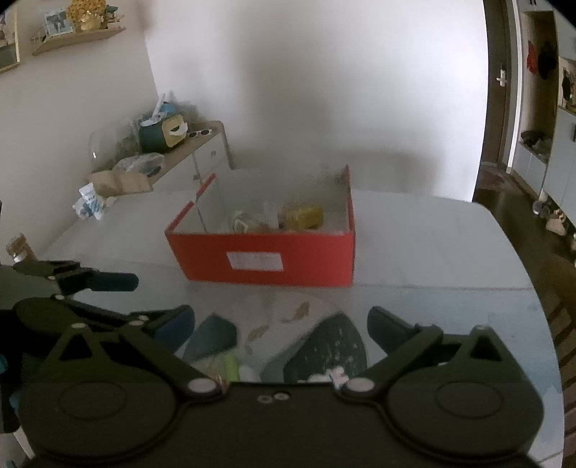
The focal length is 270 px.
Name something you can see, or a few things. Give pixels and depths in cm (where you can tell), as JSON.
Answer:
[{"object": "white table", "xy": [414, 245], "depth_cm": 42.7}, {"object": "wall shelf", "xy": [77, 38]}, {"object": "tissue box", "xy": [175, 131], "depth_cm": 99.4}, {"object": "low sideboard", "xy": [202, 144], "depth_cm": 104.4}]

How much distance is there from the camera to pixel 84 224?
0.698 metres

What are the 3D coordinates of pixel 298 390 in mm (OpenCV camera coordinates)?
(4, 36, 60)

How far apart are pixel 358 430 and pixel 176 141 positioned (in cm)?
118.7

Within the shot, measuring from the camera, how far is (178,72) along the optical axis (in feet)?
3.463

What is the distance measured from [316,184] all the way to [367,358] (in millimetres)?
328

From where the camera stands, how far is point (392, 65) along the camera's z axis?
845 millimetres

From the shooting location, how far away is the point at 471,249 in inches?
15.44

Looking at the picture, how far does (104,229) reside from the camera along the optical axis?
0.647 metres

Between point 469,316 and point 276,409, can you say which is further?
point 469,316

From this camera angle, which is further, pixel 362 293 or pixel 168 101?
pixel 168 101

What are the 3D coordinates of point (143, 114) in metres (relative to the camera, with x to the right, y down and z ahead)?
(-0.664, -0.621, 1.035)

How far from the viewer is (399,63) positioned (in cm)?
82.9

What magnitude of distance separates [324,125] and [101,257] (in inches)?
39.76

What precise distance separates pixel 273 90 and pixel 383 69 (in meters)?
0.487

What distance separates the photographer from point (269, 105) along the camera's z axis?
3.595 feet

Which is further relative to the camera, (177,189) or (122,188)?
(177,189)

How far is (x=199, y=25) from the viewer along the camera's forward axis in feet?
2.874
